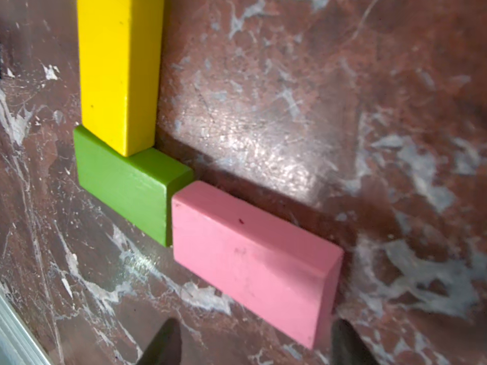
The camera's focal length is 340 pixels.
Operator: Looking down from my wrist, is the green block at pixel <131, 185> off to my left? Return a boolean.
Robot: True
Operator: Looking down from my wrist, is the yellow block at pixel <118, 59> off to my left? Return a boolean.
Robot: True
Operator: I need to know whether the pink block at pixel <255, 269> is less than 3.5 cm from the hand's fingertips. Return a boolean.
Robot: True
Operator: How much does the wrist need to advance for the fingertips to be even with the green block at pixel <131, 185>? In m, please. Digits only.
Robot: 0.05
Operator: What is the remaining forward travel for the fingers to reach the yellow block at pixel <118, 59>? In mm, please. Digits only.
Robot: 55
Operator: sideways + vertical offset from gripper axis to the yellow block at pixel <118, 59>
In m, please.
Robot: left: 0.05, then up: 0.06
